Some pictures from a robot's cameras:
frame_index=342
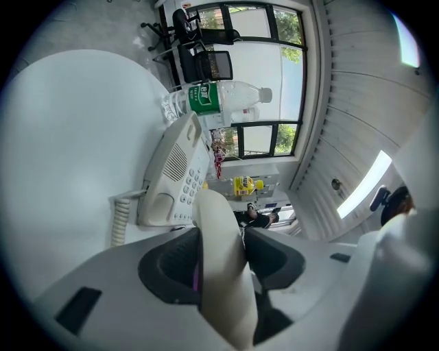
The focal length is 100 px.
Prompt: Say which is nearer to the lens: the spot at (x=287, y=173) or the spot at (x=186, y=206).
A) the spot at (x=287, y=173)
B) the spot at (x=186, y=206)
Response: B

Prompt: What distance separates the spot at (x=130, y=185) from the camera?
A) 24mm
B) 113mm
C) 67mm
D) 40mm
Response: B

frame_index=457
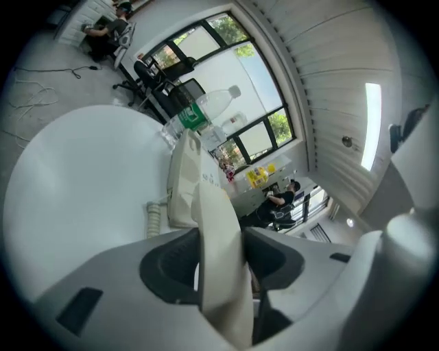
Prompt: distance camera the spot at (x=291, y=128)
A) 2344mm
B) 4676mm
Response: A

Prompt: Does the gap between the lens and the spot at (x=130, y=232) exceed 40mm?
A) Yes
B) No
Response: A

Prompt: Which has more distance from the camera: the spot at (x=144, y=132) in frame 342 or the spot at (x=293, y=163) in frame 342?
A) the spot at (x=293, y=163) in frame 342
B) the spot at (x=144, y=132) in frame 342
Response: A

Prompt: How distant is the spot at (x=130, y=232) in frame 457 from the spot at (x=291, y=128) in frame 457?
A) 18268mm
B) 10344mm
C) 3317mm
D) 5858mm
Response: C

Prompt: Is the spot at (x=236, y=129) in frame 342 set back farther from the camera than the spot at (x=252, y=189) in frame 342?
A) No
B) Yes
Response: B

